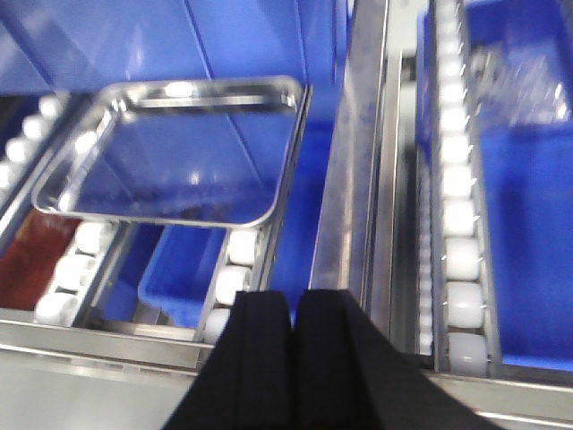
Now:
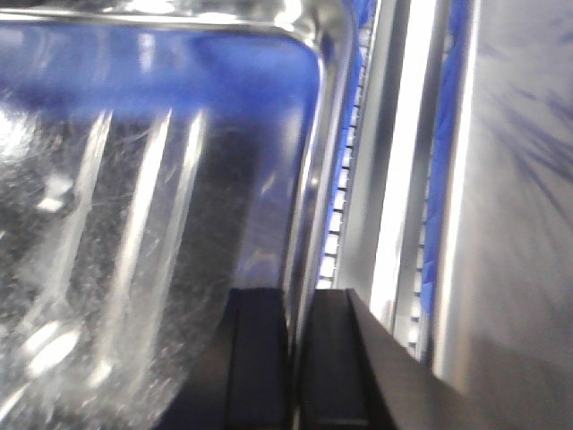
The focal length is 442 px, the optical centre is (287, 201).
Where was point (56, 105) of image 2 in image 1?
[182, 140]
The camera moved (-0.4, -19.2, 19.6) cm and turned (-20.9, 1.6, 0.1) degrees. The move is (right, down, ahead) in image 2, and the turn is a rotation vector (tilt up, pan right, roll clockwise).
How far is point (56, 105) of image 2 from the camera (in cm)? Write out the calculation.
In image 1: (182, 140)
Lens distortion: small
With the camera's turn undone = (182, 140) rotated by (20.9, -1.6, -0.1) degrees = (154, -43)
Shift in y = -43 - 105 = -148 px
Pixels from centre = -43 - 201 = -244 px
Depth = (focal length * move down - pixels from centre * move ahead) / shift = (442 * (-19.2) - (-244) * 19.6) / (-148) = (-8486.4 - (-4782.4)) / (-148) = -3704 / (-148) = 25.0 cm
